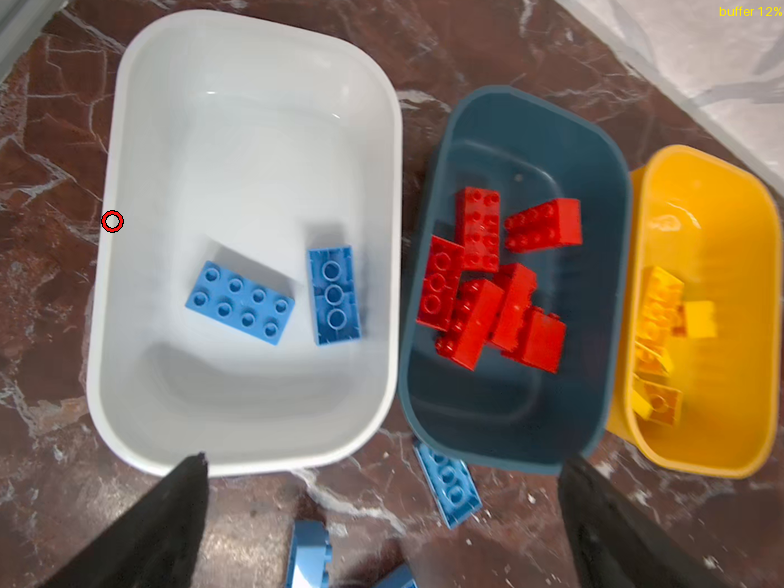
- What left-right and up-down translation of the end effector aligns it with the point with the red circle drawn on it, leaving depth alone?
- left 13.8 centimetres, up 1.9 centimetres
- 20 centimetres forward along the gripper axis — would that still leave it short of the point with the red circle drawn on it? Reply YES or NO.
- NO
